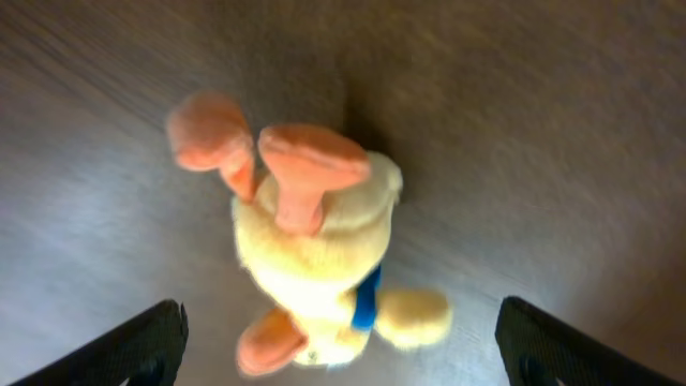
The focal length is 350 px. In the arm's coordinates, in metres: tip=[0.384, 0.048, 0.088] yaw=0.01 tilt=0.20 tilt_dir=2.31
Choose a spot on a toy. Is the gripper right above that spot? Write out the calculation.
Toy: pixel (313, 207)
Going straight down, the gripper lands at: (356, 249)
Error right in the image ≈ -0.014 m
Error up in the image ≈ 0.020 m
Image right, in the arm's axes = (cos(yaw), sin(yaw)) = (cos(0.01), sin(0.01)) = (1.000, 0.010)
Image up, in the arm's axes = (-sin(yaw), cos(yaw)) = (-0.010, 1.000)
Move = error right × image right + error up × image up = -0.014 × (1.000, 0.010) + 0.020 × (-0.010, 1.000) = (-0.014, 0.020) m
New position = tip + move = (0.384, 0.048) + (-0.014, 0.020) = (0.370, 0.068) m
Length of the move = √((-0.014)² + 0.020²) = 0.024 m
Lined up (within 0.02 m)? 0.024 ≥ 0.02, so no
